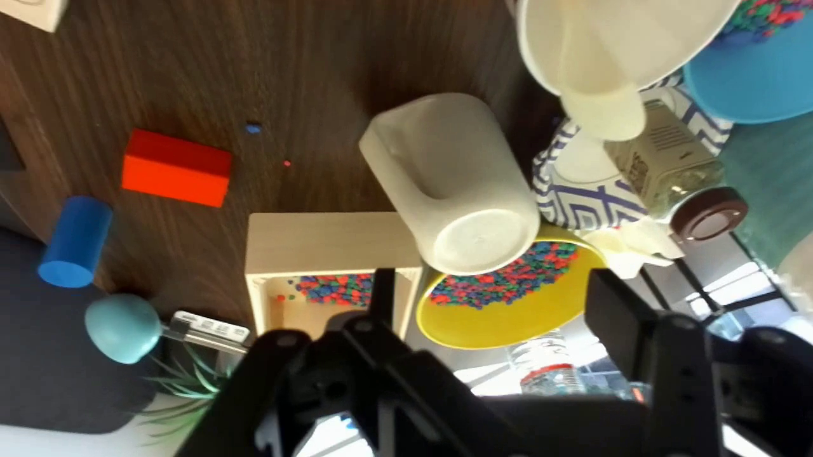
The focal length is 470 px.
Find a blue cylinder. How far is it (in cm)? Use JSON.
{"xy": [66, 270], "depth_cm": 31.4}
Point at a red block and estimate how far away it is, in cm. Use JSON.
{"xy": [176, 169], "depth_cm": 30.4}
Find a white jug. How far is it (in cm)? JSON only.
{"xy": [436, 151], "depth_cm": 29.2}
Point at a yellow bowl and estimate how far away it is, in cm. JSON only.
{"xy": [461, 327], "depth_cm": 51.8}
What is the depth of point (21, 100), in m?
0.281
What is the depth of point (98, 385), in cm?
117.0
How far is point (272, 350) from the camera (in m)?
0.107
